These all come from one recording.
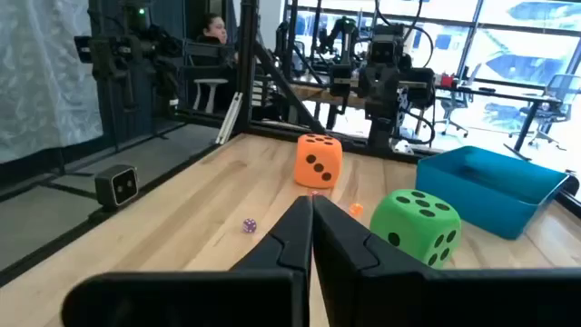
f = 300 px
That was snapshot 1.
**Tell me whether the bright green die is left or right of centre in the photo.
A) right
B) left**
A

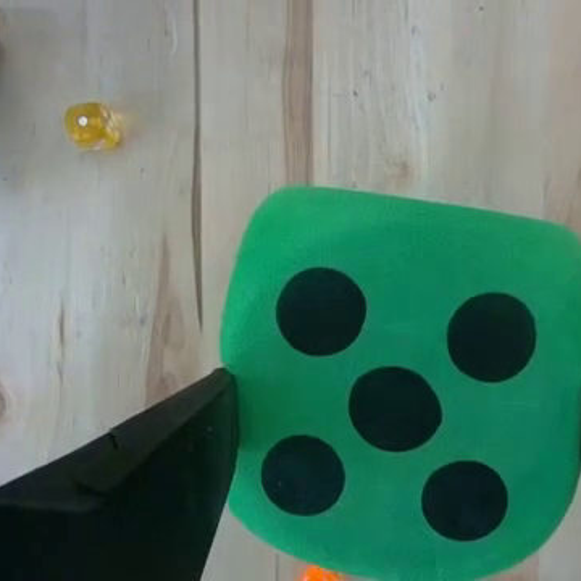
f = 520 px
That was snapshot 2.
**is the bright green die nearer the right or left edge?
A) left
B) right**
B

